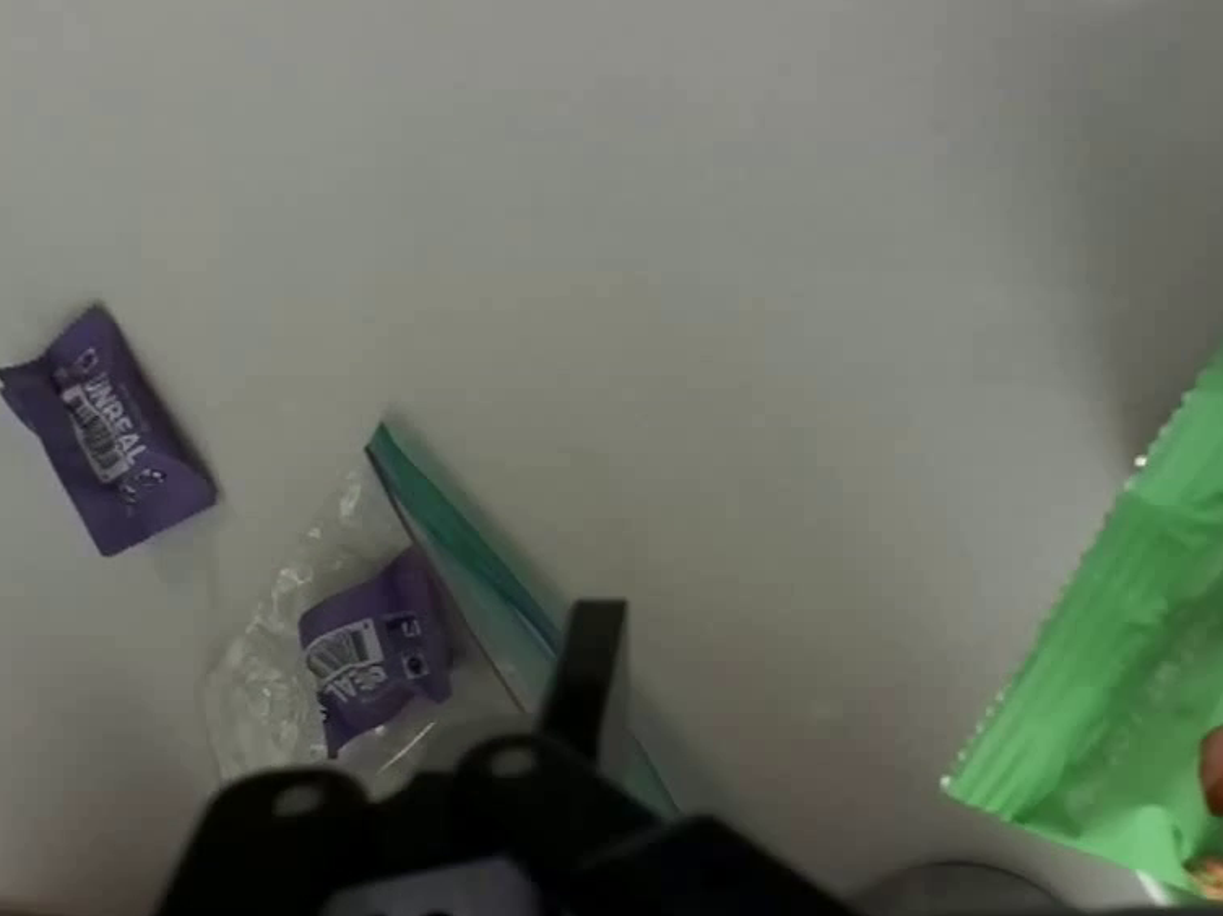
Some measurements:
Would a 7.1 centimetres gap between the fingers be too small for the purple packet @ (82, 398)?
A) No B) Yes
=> A) No
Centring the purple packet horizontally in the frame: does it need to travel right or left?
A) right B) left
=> A) right
